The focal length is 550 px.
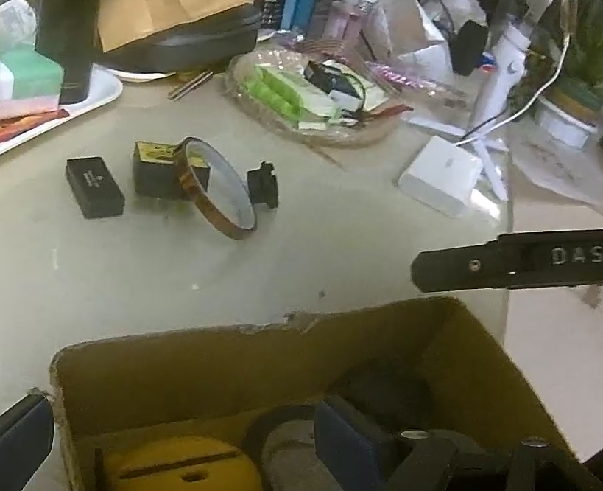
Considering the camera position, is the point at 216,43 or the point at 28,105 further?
the point at 216,43

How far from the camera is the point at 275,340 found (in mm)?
267

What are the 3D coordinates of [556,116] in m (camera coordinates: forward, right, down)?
(1.614, 0.845, -0.419)

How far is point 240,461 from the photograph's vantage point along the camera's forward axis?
22.6 centimetres

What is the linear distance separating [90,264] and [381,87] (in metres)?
0.545

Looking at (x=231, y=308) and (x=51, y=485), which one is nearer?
(x=51, y=485)

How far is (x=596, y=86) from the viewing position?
1.600 metres

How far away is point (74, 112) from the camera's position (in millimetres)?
481

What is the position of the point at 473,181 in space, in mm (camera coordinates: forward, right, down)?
(624, 205, -76)

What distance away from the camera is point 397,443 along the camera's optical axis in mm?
107

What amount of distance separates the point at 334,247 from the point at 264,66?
27.7 centimetres

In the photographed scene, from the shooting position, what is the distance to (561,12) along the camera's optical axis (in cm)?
59.7

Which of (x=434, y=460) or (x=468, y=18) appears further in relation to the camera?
(x=468, y=18)

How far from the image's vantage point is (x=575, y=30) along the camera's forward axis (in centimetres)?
57.7

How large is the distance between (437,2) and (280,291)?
3.302ft

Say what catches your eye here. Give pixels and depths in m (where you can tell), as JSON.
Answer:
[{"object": "yellow-black box", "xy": [164, 169], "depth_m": 0.388}, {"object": "tape roll", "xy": [278, 453], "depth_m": 0.266}, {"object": "white tray", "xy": [35, 136], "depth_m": 0.463}, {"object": "black cylinder", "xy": [389, 382], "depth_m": 0.306}, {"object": "amber tape ring", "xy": [223, 198]}, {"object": "black plug", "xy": [263, 183], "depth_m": 0.461}]

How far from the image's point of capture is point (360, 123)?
677mm

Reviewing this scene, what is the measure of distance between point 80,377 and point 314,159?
1.342ft
